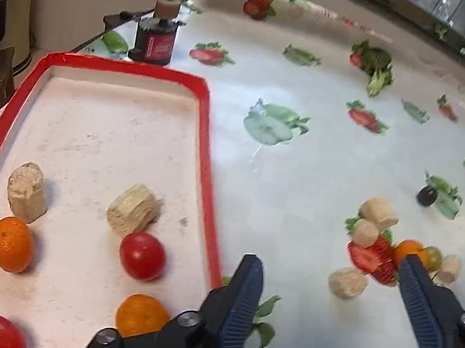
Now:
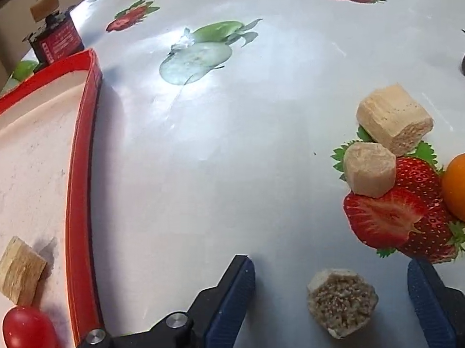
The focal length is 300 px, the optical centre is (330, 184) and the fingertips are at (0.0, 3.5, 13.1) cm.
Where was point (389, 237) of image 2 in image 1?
[366, 267]
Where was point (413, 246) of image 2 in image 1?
[376, 275]
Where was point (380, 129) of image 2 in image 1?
[373, 216]
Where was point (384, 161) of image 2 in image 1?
[373, 231]
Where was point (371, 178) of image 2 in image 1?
[367, 237]
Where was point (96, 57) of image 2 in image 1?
[208, 90]
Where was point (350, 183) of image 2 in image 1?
[353, 237]
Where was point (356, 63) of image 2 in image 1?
[361, 176]
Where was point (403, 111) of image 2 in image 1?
[387, 211]
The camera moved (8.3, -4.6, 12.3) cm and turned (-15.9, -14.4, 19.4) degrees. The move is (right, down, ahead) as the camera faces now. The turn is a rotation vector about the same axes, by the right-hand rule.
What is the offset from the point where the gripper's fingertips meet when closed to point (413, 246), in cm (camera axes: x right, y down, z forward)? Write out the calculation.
Match in image 1: (376, 275)
Lens distortion: small
Without the rotation = (376, 275) rotated by (15.9, 14.4, -19.4) degrees = (469, 160)
Disparity in y = 160 - 246 = -86 px
Pixels from centre = 160 - 184 = -24 px
Depth = (focal length · move down - pixels from centre · move ahead) / disparity = (300 · (-4.6) - (-24) · 12.3) / (-86) = (-1380 - (-295.2)) / (-86) = -1084.8 / (-86) = 12.6 cm
Right of the camera ≈ 3.6 cm
Down from the camera ≈ 2.8 cm
Offset = (right, down, depth) - fingertips = (3.6, 2.8, 12.6) - (0.0, 3.5, 13.1) = (3.6, -0.7, -0.5) cm
Between the fingers? maybe
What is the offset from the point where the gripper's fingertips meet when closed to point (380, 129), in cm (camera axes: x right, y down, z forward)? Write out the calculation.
Match in image 1: (373, 216)
Lens distortion: small
Without the rotation = (373, 216) rotated by (15.9, 14.4, -19.4) degrees = (449, 101)
Disparity in x = 449 - 380 = 69 px
Pixels from centre = 449 - 330 = 119 px
Depth = (focal length · move right - pixels from centre · move ahead) / disparity = (300 · 8.3 - 119 · 12.3) / 69 = (2490 - 1463.7) / 69 = 1026.3 / 69 = 14.9 cm
Right of the camera = (x - centre x) · depth / focal length = (380 - 330) · 14.9 / 300 = 2.5 cm
Down from the camera = (y - centre y) · depth / focal length = (129 - 184) · 14.9 / 300 = -2.7 cm
Offset = (right, down, depth) - fingertips = (2.5, -2.7, 14.9) - (0.0, 3.5, 13.1) = (2.5, -6.2, 1.8) cm
Between the fingers? no
